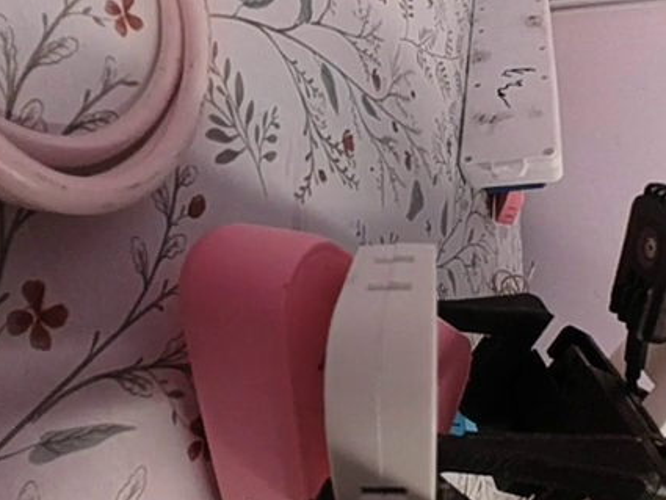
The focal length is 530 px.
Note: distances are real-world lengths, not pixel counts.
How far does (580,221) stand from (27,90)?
751 mm

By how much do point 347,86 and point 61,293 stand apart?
16.5 cm

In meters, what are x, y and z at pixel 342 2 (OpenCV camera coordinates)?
(0.003, -0.115, 0.231)

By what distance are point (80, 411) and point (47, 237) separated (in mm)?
38

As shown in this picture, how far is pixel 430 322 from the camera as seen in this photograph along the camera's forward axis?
3.10 inches

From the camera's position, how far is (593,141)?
2.338ft

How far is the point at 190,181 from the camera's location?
144mm

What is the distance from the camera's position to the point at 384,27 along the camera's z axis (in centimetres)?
27.7

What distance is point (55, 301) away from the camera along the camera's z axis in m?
0.10

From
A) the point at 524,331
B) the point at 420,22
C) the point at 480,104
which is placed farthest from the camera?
the point at 480,104

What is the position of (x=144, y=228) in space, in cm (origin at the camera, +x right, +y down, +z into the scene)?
(-4.7, -0.5, 12.8)

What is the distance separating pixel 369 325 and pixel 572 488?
0.11 meters

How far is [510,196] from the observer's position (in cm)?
48.0

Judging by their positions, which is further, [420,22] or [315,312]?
[420,22]

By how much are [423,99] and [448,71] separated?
0.09 meters

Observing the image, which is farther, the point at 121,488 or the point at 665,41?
the point at 665,41

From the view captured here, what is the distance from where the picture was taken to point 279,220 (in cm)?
18.3

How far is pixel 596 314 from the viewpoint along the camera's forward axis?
700 millimetres

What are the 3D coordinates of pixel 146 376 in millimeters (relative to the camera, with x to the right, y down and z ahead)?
(-47, 31, 125)

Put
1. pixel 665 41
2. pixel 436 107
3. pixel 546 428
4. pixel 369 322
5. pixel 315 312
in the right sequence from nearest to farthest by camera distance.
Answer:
pixel 369 322, pixel 315 312, pixel 546 428, pixel 436 107, pixel 665 41

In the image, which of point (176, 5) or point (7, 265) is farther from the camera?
point (176, 5)

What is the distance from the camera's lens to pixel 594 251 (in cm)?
70.6

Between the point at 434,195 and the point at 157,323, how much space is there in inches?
9.82
